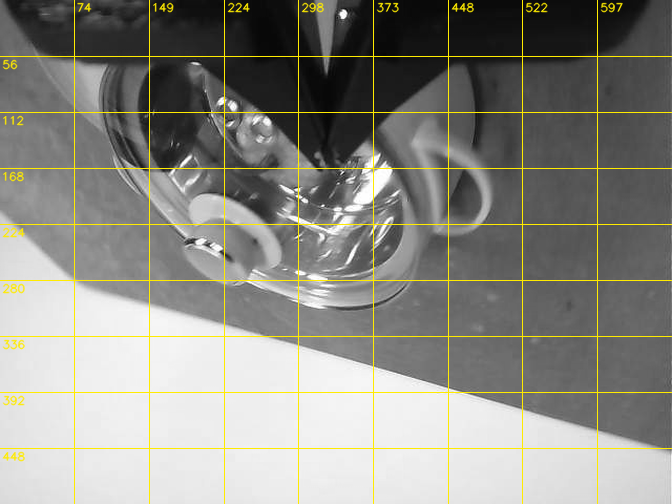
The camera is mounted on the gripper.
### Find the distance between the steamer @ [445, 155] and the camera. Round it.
~10 inches

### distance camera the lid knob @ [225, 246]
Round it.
~11 inches

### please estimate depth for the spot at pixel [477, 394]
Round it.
~28 inches

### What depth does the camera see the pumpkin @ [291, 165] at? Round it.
~14 inches

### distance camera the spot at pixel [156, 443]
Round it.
~32 inches

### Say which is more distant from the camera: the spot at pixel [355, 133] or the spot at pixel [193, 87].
the spot at pixel [193, 87]

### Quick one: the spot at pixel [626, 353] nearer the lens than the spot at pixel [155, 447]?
yep

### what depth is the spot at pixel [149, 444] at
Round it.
~32 inches

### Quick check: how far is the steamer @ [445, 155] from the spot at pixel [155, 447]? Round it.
~29 inches

